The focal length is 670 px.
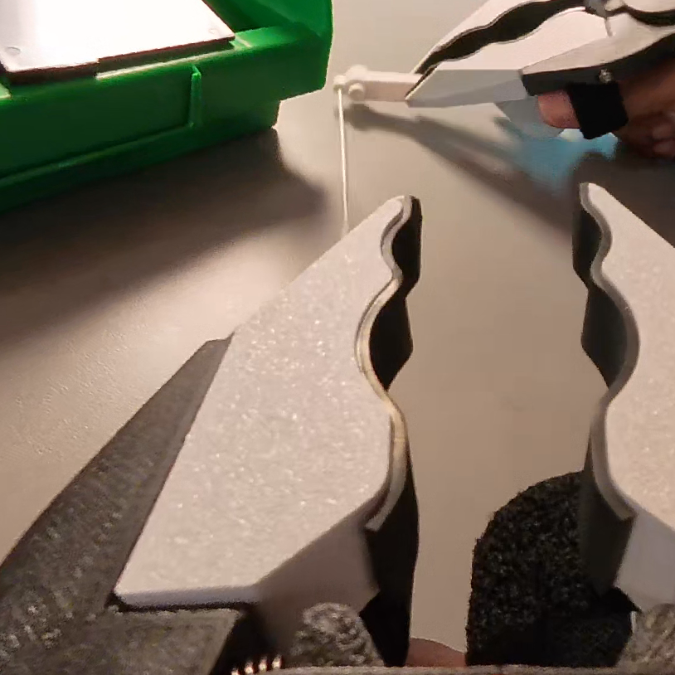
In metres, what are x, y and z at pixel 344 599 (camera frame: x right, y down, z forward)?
(0.002, 0.027, 0.076)

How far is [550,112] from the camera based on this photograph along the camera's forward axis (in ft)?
0.93

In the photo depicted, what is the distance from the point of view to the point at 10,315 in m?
0.22

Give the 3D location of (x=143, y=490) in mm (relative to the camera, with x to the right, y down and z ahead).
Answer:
(-19, 16, 82)

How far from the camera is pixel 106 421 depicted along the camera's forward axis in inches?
7.76

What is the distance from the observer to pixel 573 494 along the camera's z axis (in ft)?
0.56

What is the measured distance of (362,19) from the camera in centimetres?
40.7

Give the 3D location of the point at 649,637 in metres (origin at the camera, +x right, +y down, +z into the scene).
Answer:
(0.028, 0.026, 0.056)

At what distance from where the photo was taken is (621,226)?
0.11 m

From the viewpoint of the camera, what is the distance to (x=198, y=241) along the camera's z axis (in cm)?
24.9

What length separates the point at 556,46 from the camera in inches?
10.33

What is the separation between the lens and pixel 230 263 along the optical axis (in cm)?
24.3
